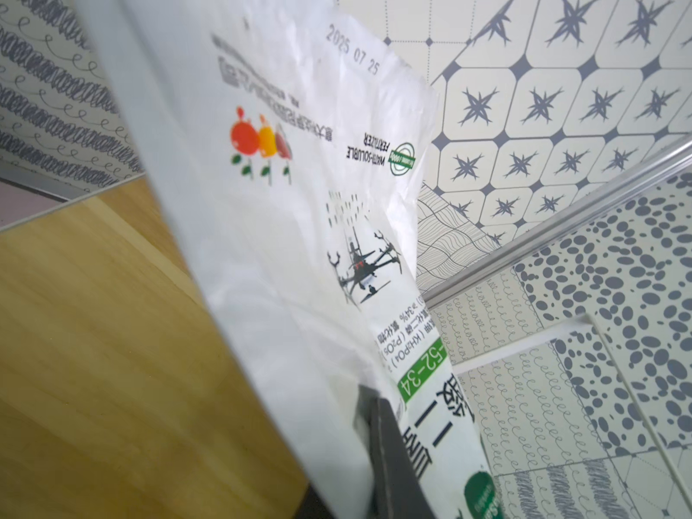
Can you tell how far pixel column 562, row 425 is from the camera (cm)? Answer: Approximately 45.9 centimetres.
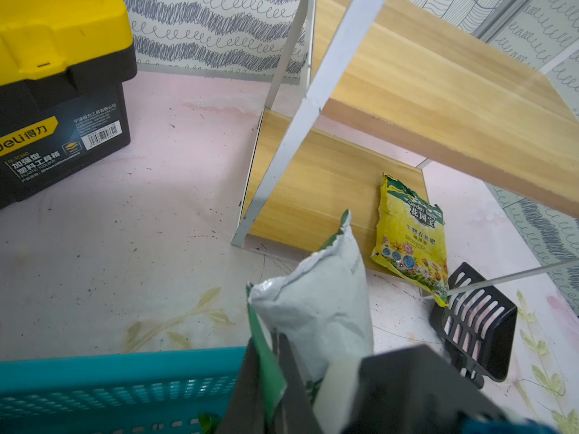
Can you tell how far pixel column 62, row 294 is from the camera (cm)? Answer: Approximately 20.8 centimetres.
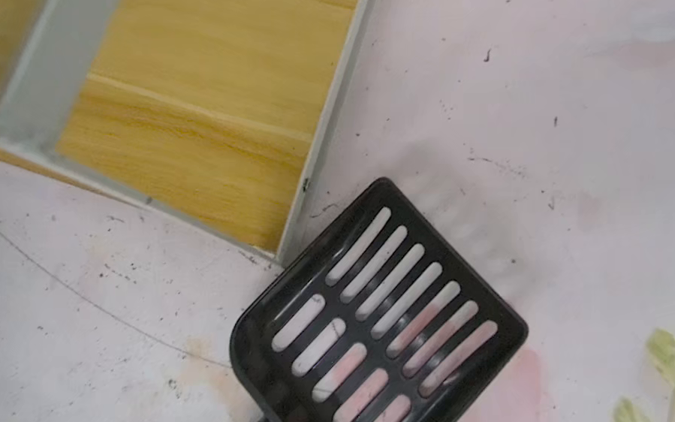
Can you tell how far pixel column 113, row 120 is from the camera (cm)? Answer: Approximately 26.6 centimetres.
